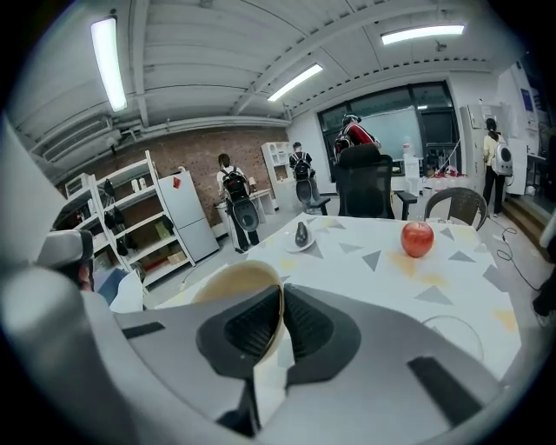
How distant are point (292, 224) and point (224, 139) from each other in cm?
320.5

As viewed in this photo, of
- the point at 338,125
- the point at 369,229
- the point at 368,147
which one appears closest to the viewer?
the point at 369,229

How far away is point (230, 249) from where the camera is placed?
2.325 m

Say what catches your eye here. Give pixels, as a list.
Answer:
- bowl (235, 282)

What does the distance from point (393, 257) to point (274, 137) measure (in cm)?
434.4

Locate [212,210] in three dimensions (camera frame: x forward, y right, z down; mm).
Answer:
(2697, -1520, -217)

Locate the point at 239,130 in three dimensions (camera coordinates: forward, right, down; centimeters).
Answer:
(290.8, -107.9, -230.7)

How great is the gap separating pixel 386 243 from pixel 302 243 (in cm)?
23.4

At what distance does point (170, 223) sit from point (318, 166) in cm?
395.2

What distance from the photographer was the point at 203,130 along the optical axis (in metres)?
2.353

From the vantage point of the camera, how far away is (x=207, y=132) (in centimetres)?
240.9

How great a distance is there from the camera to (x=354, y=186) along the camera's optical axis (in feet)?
3.333

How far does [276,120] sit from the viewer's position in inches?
122.77

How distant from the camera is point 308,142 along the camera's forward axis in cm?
367.6

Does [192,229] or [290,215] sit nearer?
[192,229]

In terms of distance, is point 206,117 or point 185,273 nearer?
point 185,273

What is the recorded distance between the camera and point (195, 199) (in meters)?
1.971

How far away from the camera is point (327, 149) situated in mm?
3618
